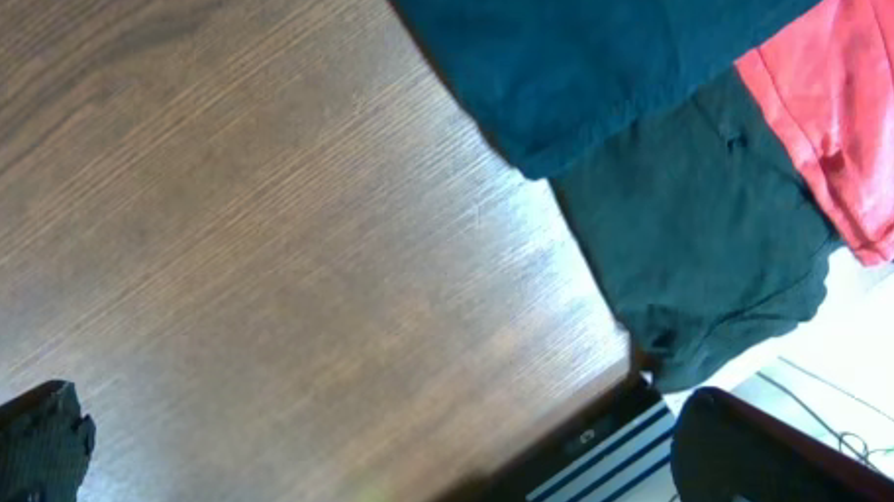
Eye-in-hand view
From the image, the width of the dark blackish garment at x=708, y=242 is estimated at 12.0 centimetres.
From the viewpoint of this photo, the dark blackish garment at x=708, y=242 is 34.2 centimetres away.
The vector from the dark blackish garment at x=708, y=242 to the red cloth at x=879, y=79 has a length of 11.4 centimetres.
